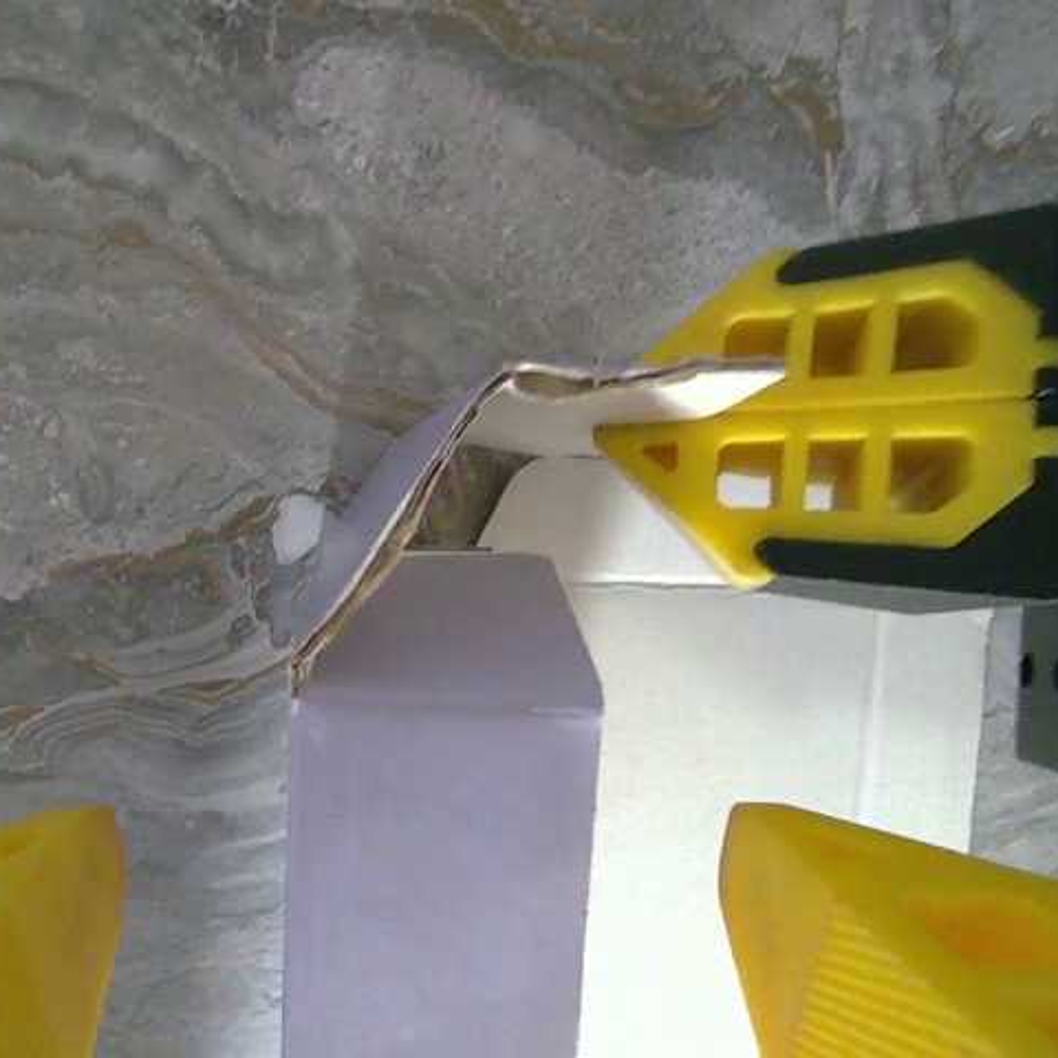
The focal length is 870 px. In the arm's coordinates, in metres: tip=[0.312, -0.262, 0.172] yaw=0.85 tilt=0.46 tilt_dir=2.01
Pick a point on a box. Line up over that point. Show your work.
Box: pixel (441, 860)
Where the gripper would land: (397, 809)
Gap right in the picture ~ 0.007 m
Gap up in the picture ~ -0.008 m
Picture right, in the arm's axes = (cos(yaw), sin(yaw)) = (cos(0.85), sin(0.85)) = (0.660, 0.751)
Picture up, in the arm's axes = (-sin(yaw), cos(yaw)) = (-0.751, 0.660)
Move = gap right * picture right + gap up * picture up = 0.007 * (0.660, 0.751) + (-0.008) * (-0.751, 0.660) = (0.011, 0.000) m
Target = tip + move = (0.312, -0.262) + (0.011, 0.000) = (0.323, -0.262) m
Distance to move = sqrt(0.011**2 + 0.000**2) = 0.011 m
Lined up before moving (within 0.02 m)? 0.011 < 0.02, so yes
